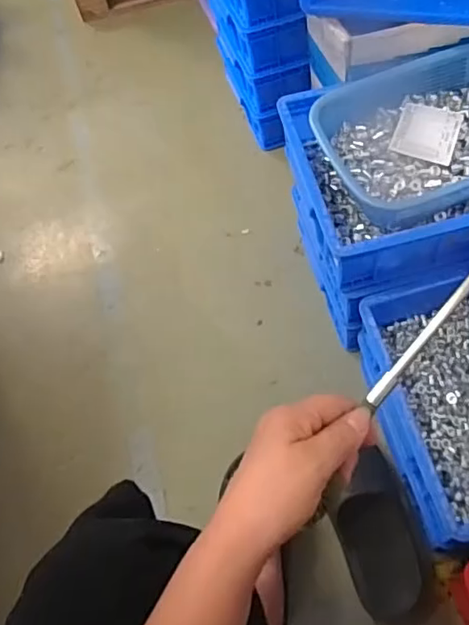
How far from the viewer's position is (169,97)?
129.4 cm

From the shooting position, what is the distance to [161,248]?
1.127 meters

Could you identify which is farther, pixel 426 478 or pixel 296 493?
pixel 426 478

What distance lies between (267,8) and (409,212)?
462mm

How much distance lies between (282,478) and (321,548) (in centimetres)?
52.4

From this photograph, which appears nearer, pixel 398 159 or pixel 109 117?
pixel 398 159

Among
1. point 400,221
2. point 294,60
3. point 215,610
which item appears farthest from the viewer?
point 294,60

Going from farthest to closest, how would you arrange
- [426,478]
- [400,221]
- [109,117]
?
[109,117], [400,221], [426,478]

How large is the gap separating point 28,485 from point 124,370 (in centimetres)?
21.6

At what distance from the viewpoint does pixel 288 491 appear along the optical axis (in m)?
0.366

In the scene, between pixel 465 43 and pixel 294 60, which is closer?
pixel 465 43

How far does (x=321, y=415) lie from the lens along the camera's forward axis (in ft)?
1.311

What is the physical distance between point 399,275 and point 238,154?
1.922 feet

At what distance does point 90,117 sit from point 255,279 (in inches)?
25.04

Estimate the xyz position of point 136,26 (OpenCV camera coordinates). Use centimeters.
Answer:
(-27.1, -78.7, 145.1)

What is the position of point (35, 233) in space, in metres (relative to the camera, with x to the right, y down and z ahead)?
(-0.405, -0.171, 1.183)

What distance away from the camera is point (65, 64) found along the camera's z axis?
1.404m

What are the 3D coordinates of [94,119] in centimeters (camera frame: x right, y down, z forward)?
(-33.6, -46.9, 132.4)

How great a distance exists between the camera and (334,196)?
2.679 ft

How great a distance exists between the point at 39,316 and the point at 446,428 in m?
0.725

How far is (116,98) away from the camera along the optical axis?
4.402ft

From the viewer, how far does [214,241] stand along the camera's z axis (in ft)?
3.630

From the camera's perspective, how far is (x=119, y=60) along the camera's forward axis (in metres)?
1.390
